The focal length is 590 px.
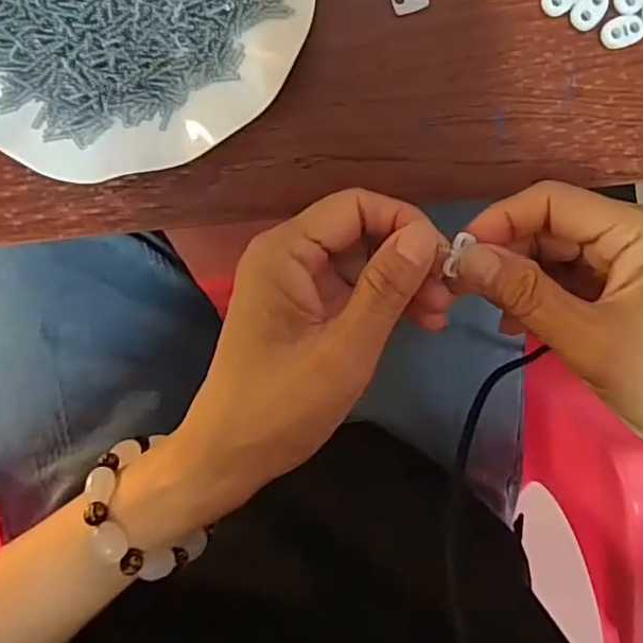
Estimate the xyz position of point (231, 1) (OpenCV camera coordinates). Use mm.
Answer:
(-44, -153, 261)

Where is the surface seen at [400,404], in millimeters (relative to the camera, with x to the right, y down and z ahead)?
(56, 54, 433)

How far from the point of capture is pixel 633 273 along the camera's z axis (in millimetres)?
214

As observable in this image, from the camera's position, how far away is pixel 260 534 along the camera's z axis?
30.8 cm

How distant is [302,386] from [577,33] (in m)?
0.23

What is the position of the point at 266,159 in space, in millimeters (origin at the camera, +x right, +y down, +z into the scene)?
(-28, -82, 291)

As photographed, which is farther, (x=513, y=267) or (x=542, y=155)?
(x=542, y=155)

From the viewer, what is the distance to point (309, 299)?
222 mm

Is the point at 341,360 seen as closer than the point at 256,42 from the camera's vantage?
Yes

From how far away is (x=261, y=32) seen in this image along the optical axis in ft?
0.86

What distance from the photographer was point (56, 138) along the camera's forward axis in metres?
0.27

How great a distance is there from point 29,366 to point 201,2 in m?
0.28

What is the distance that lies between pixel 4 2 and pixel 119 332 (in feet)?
0.79

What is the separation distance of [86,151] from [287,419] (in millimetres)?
161

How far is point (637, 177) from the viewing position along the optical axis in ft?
0.95

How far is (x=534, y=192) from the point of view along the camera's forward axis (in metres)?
0.23

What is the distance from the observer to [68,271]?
0.43 meters

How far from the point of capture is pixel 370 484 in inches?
14.27

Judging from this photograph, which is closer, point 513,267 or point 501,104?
point 513,267

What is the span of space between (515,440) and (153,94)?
0.35 metres

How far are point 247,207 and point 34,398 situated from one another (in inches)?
9.07
